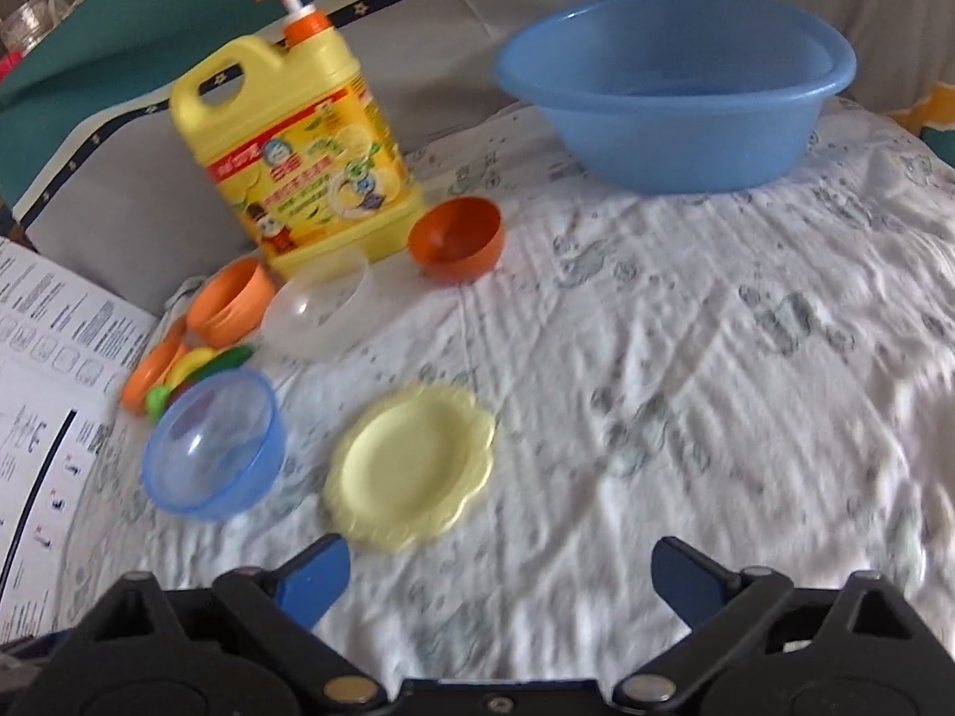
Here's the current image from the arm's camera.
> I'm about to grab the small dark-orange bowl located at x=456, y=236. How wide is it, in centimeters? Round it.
Roughly 6 cm.
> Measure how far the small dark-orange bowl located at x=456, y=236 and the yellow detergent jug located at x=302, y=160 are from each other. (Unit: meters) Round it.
Roughly 0.14 m.
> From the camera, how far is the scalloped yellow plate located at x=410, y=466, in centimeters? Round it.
Roughly 26 cm.
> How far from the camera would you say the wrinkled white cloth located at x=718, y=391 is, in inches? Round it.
Roughly 9 in.
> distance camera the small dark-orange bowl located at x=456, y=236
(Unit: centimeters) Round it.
Roughly 34 cm.
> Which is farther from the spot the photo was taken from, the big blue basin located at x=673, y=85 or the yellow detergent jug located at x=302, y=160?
The big blue basin.
